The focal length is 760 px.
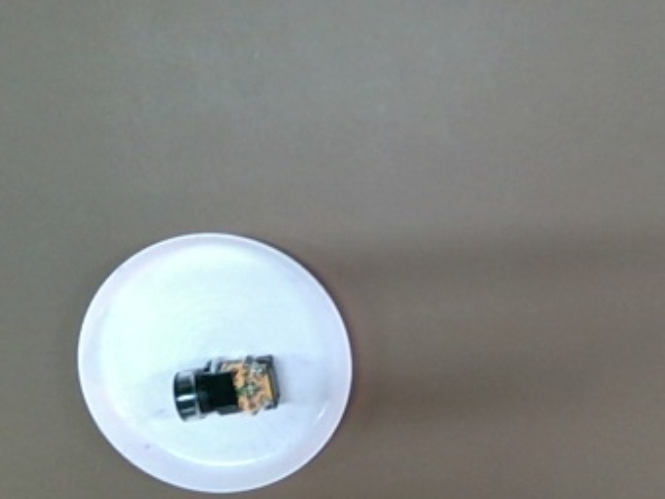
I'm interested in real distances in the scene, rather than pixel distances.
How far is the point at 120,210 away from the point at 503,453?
31.8 centimetres

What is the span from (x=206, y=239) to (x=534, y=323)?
0.233 metres

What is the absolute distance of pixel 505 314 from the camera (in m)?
0.524

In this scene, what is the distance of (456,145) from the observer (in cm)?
51.2

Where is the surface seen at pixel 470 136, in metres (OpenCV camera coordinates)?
(0.093, -0.076, 0.511)

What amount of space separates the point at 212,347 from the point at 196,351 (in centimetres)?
1.1

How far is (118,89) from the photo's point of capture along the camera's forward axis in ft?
1.722

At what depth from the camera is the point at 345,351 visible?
1.708 feet

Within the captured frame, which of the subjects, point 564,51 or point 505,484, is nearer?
point 564,51

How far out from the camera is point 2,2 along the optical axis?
52.3 centimetres

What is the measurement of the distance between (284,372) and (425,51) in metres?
0.238

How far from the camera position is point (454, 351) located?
0.530m

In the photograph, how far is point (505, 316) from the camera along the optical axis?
1.720ft

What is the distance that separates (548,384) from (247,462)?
8.82 inches

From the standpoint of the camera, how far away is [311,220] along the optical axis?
0.527m

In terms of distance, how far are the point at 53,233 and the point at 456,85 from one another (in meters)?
0.288

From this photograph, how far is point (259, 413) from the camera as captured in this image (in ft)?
1.774

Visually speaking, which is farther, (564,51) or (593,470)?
(593,470)

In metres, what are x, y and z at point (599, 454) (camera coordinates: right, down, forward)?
(0.197, 0.152, 0.530)

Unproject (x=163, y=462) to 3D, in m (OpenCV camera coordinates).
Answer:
(-0.119, 0.152, 0.547)
